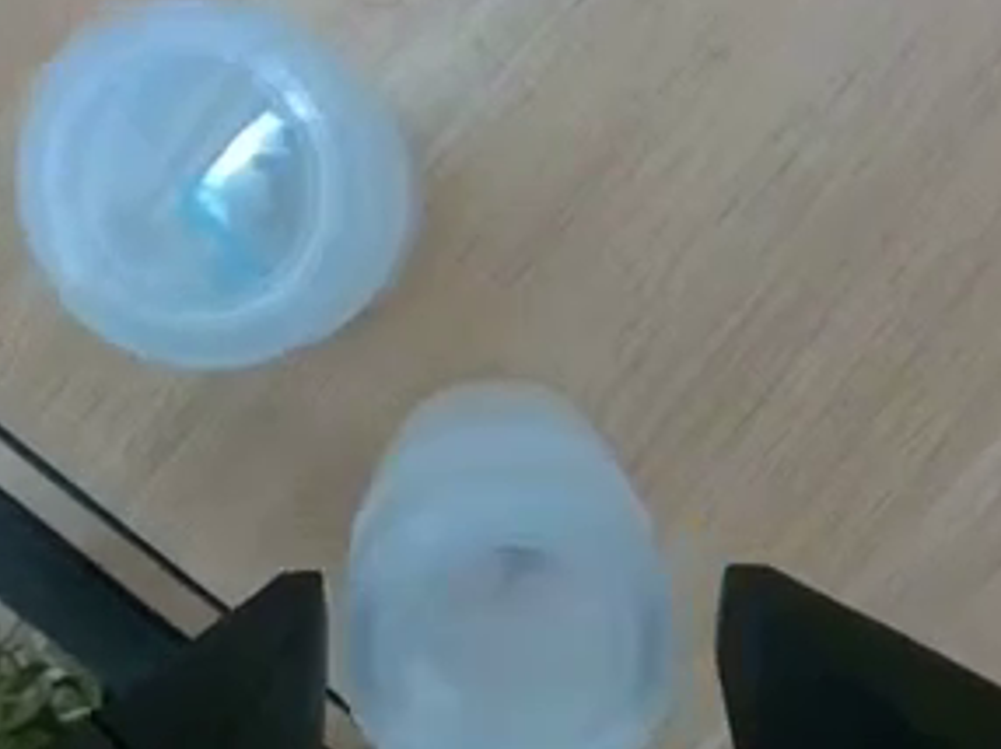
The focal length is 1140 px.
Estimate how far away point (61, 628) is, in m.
0.131
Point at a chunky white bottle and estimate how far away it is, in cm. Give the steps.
Location: (502, 586)
Endpoints: (348, 595), (666, 595)
Size in pixels = 666 - 348 = 318 px
True size ~ 2.8 cm
Distance from the camera = focal length * true size / size in pixels = 1140 * 2.8 / 318 = 10.0 cm
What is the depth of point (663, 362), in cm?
15.3
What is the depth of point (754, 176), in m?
0.148
